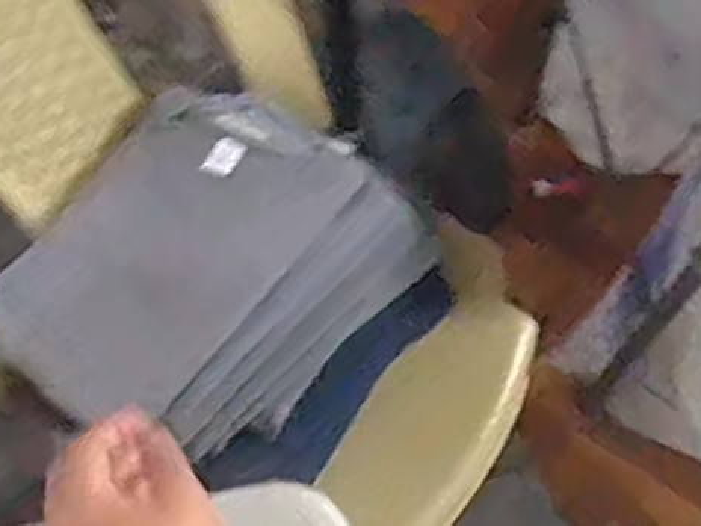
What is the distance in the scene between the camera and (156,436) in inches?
19.87

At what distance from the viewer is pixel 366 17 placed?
1.546 meters

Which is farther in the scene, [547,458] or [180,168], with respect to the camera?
[547,458]

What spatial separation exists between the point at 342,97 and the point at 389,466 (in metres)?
0.735

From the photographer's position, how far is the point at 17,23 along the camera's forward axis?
77.8 cm

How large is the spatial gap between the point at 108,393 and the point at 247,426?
0.110 metres

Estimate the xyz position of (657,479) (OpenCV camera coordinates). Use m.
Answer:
(0.439, 0.310, 1.340)

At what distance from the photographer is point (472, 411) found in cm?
100.0

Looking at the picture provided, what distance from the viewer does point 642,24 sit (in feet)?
4.058

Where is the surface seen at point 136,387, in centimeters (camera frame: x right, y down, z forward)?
(-16.0, 9.3, 71.4)

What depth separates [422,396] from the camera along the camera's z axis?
39.42 inches

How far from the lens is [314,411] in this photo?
77.4cm

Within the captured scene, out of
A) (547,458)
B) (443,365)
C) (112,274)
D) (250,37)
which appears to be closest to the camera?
(112,274)

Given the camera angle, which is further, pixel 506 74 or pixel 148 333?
pixel 506 74

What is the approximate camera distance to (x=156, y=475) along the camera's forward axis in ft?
1.565

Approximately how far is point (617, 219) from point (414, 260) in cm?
76.6

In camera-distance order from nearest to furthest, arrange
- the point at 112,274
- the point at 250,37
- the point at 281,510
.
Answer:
the point at 281,510, the point at 112,274, the point at 250,37

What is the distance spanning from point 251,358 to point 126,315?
105 millimetres

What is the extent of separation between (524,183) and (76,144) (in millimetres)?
871

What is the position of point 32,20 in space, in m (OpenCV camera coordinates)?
(-0.256, -0.195, 0.771)

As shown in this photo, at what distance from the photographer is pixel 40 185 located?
0.817 m

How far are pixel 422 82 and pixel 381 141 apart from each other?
131 millimetres

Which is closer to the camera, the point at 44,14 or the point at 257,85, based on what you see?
the point at 44,14
